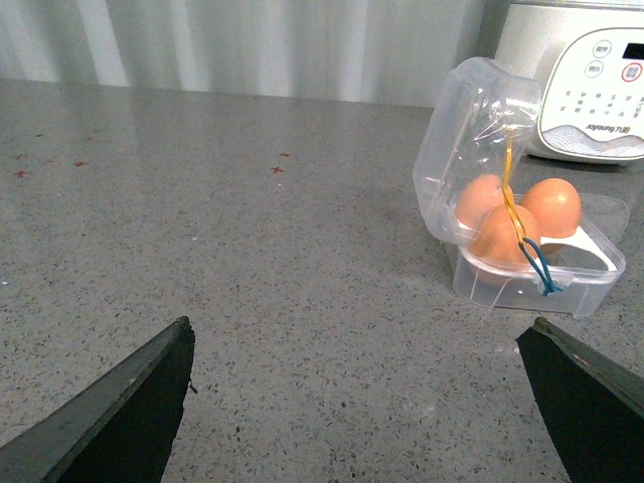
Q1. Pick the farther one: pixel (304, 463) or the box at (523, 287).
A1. the box at (523, 287)

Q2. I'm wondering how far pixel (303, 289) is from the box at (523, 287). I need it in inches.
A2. around 5.5 in

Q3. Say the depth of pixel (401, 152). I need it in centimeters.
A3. around 50.8 cm

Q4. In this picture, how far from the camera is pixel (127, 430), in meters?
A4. around 0.071 m

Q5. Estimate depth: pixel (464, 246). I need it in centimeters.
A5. around 25.9 cm

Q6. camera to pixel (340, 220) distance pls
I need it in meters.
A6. around 0.349 m

